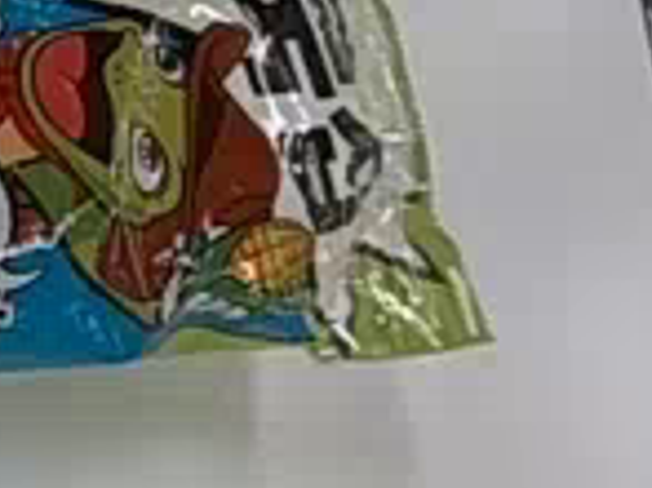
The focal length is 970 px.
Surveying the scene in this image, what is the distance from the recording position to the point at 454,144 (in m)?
0.402

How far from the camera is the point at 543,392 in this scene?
0.383 meters

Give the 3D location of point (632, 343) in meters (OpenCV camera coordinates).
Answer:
(0.136, 0.045, 0.442)

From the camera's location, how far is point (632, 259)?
0.470 meters

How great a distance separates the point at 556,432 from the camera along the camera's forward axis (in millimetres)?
380

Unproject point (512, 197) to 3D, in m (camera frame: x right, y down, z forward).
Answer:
(0.078, -0.019, 0.418)

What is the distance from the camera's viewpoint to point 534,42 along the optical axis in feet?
1.579

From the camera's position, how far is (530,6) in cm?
49.2

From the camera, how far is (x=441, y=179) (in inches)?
15.26

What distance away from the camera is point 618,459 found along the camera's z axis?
0.404 meters

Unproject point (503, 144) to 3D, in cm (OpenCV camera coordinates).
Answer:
(7.5, -4.2, 42.9)

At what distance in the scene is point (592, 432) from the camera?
1.302 feet
